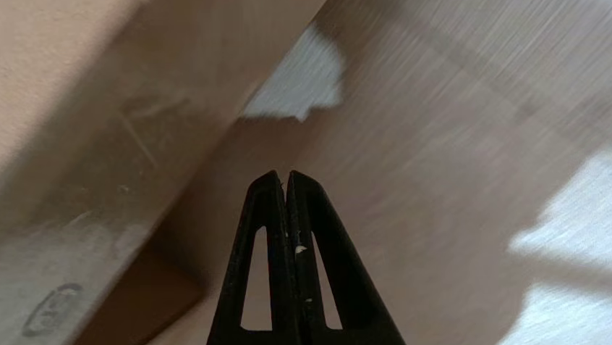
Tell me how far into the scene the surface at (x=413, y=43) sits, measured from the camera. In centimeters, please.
Approx. 15.5 centimetres.
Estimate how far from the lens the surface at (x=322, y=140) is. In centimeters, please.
Approx. 16.6 centimetres.
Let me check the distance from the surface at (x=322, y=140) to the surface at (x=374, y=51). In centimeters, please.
Approx. 3.3 centimetres.
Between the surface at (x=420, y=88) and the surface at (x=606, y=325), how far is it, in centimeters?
Approx. 9.0 centimetres.
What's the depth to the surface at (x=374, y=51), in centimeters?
Approx. 15.8 centimetres.
